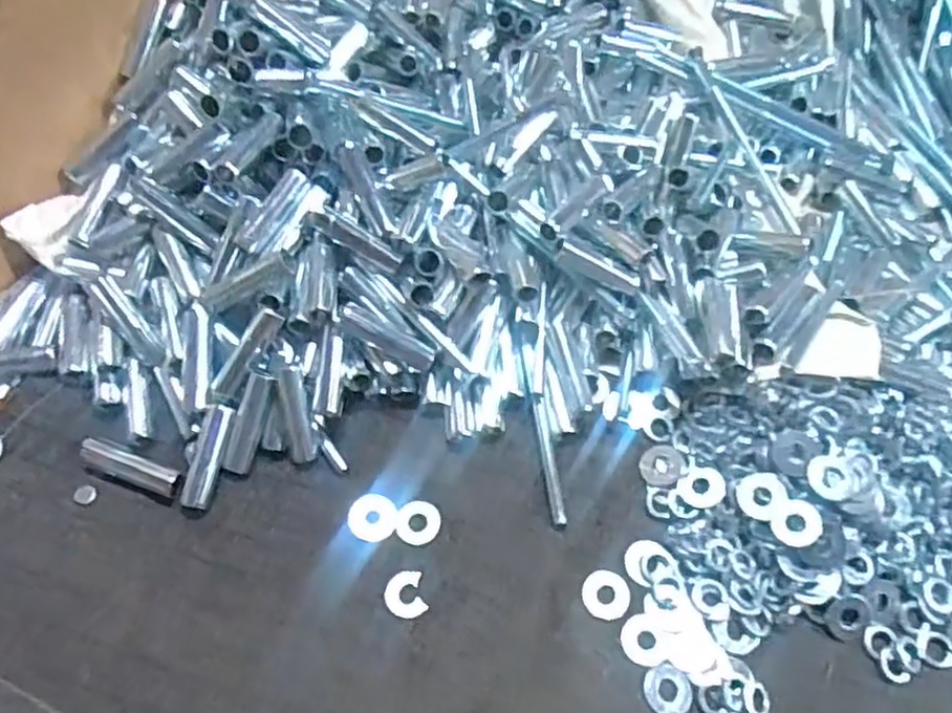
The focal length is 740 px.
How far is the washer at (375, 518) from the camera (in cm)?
31.2
